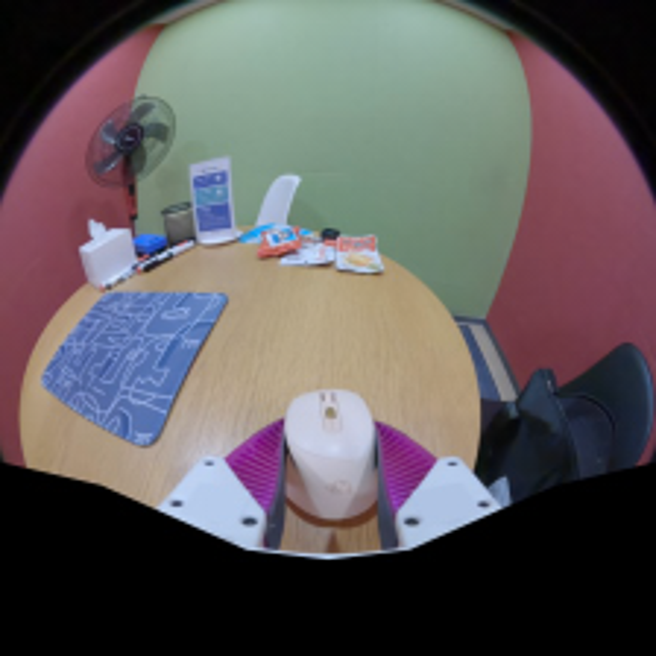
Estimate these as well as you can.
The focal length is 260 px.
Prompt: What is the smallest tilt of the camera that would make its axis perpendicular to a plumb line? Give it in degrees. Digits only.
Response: 39

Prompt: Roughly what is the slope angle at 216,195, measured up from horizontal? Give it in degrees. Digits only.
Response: 86

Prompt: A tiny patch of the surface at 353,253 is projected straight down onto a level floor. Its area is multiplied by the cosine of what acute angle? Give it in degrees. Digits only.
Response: 4

